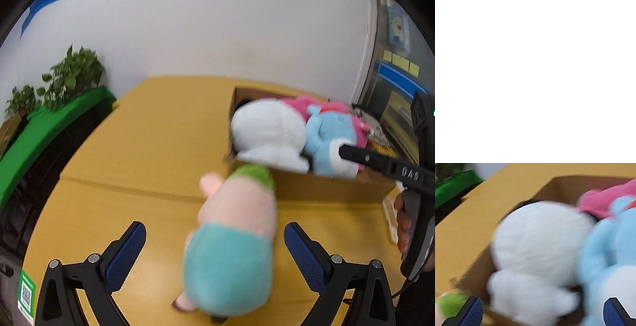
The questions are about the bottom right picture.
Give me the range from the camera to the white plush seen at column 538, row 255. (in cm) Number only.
23.4
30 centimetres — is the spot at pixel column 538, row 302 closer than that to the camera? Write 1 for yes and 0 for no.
1
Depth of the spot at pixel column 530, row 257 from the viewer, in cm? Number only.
23.7
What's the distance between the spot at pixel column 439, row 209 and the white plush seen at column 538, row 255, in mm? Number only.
1115
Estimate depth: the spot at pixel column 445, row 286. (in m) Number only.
0.402
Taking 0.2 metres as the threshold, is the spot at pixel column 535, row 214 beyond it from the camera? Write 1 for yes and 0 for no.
1
